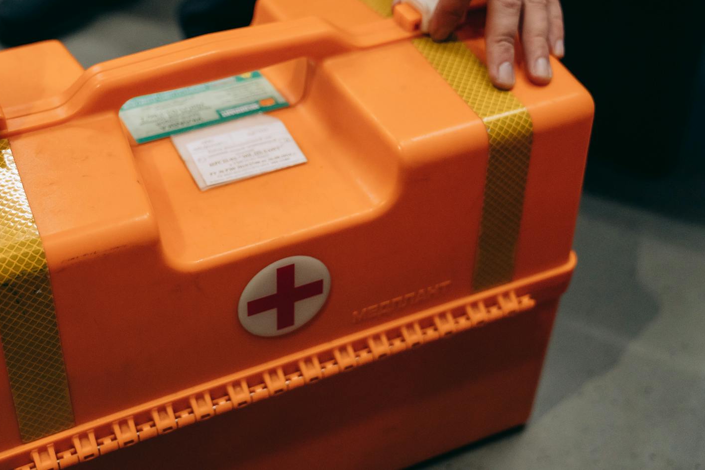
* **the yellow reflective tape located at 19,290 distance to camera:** 0.72 m
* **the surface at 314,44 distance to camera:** 0.82 m
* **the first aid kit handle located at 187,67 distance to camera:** 0.78 m
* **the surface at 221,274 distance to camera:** 0.76 m
